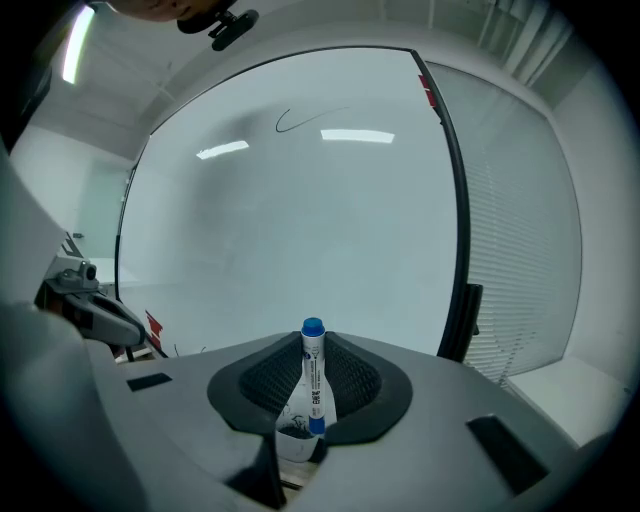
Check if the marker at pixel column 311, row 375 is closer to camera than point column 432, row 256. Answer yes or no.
Yes
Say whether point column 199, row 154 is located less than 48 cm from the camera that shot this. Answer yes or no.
Yes
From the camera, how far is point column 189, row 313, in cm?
Its depth is about 23.7 cm.
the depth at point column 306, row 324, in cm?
It's about 10.2 cm away.
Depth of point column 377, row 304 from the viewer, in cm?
It's about 16.8 cm away.
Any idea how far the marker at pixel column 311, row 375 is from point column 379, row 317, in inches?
Around 4.1 in, point to point.
